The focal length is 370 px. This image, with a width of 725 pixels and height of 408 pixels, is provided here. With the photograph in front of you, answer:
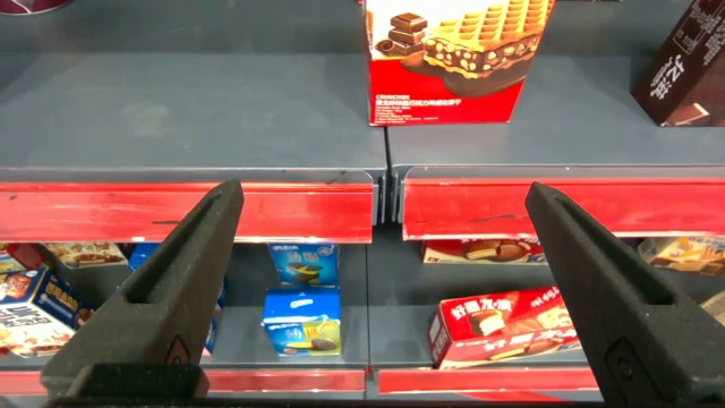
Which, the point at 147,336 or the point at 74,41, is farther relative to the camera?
the point at 74,41

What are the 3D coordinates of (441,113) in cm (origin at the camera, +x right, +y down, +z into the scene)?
(5.3, -5.9, 24.1)

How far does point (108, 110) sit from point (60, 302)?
37.0 centimetres

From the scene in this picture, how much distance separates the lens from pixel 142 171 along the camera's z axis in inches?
8.93

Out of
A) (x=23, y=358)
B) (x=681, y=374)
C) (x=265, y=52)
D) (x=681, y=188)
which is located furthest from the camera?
(x=23, y=358)

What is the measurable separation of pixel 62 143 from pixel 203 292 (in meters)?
0.229

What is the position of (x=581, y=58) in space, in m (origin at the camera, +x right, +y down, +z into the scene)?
(0.183, -0.121, 0.303)

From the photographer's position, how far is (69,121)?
0.841 feet

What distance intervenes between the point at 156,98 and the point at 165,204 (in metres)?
0.095

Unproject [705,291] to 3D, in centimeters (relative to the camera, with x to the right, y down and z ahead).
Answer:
(59.1, 15.0, 62.7)

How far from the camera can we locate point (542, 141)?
0.240 meters

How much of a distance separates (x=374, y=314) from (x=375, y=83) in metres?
0.454

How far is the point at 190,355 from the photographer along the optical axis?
0.082 meters

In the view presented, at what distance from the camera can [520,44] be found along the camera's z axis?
8.15 inches

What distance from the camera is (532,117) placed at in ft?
0.835

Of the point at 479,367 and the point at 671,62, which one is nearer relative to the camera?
the point at 671,62

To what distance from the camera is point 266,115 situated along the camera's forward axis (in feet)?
0.854

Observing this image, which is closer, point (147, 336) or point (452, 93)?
point (147, 336)

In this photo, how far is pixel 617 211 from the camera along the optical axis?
23.1 centimetres

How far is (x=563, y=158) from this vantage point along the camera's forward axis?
9.03 inches

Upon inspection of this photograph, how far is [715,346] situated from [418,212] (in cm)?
16.5

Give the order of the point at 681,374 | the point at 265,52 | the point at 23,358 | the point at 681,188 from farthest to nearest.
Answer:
the point at 23,358
the point at 265,52
the point at 681,188
the point at 681,374

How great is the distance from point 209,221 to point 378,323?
531mm
